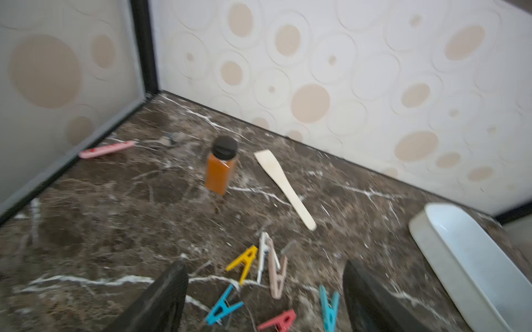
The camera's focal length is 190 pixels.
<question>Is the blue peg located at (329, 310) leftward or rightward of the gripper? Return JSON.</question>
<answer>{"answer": "right"}</answer>
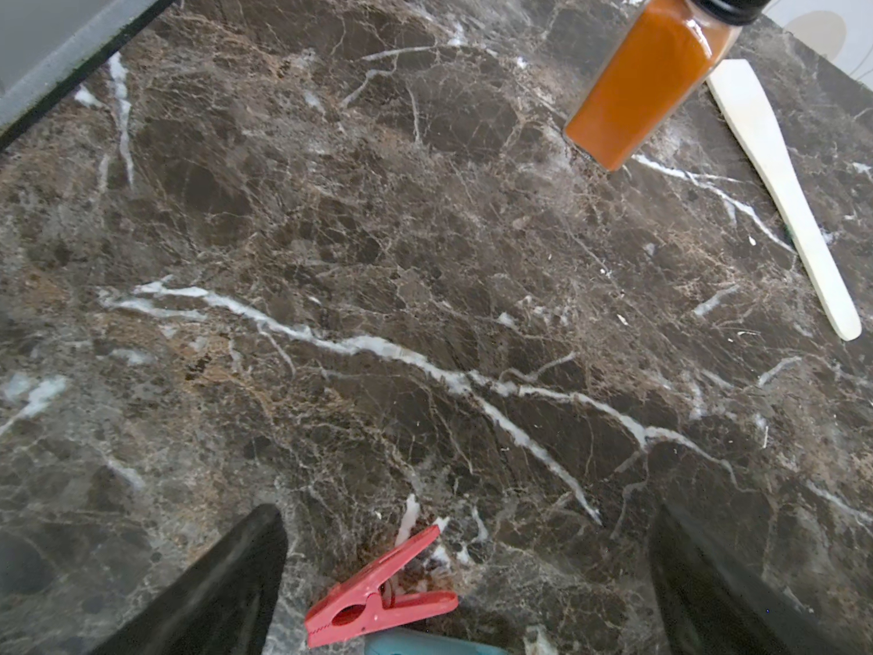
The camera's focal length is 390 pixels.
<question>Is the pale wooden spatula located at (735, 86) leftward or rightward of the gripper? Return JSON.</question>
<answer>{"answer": "right"}</answer>
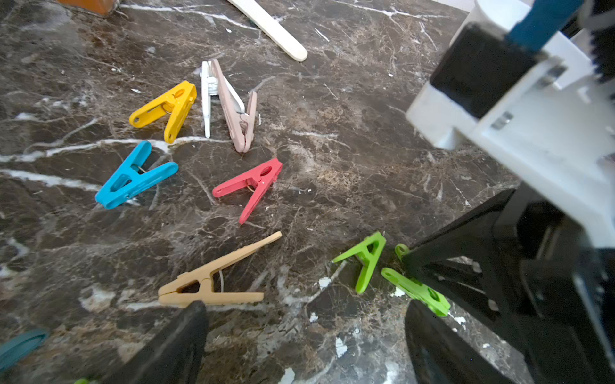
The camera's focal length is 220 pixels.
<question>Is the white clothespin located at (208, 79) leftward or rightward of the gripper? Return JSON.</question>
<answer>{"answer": "left"}</answer>
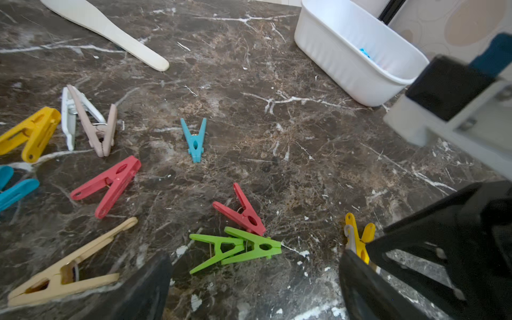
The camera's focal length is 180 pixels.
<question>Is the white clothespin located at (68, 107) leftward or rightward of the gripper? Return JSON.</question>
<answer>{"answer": "left"}</answer>
